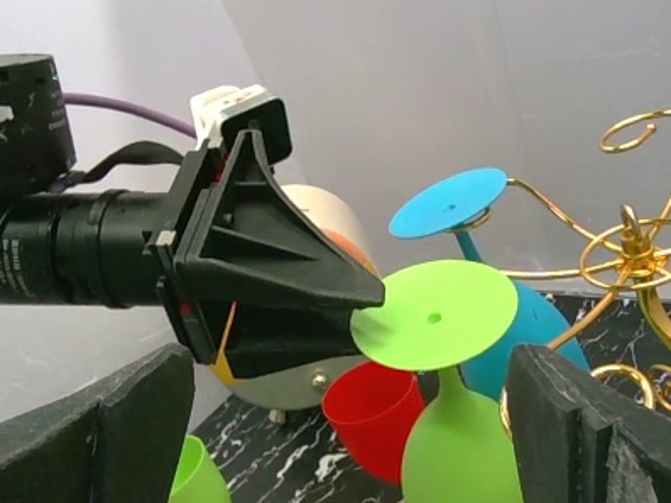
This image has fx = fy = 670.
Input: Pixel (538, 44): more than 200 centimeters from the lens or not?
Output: no
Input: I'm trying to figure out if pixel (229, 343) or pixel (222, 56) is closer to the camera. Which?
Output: Pixel (229, 343), I think.
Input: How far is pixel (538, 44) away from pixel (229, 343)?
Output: approx 57.1 centimeters
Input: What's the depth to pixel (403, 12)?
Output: Looks like 81.9 centimeters.
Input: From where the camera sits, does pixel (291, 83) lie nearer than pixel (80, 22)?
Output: no
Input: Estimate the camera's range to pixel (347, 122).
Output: Depth: 97.9 centimeters.
